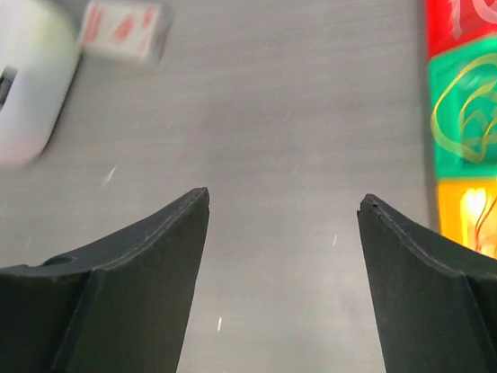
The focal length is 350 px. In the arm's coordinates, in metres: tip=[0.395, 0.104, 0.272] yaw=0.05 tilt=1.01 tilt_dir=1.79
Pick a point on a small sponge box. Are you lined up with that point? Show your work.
Small sponge box: pixel (122, 29)
Spot straight below the gripper: (344, 198)
Error right in the picture: about -0.274 m
Error up in the picture: about 0.213 m
Picture right, in the arm's axes = (cos(yaw), sin(yaw)) = (cos(0.05), sin(0.05)) = (0.999, 0.050)
Picture up, in the arm's axes = (-sin(yaw), cos(yaw)) = (-0.050, 0.999)
Move = error right * picture right + error up * picture up = -0.274 * (0.999, 0.050) + 0.213 * (-0.050, 0.999) = (-0.284, 0.199) m
Target = tip + move = (0.395, 0.104) + (-0.284, 0.199) = (0.111, 0.303) m
Length of the move = sqrt((-0.284)^2 + 0.199^2) = 0.347 m
Lined up (within 0.02 m)? 0.347 >= 0.02, so no
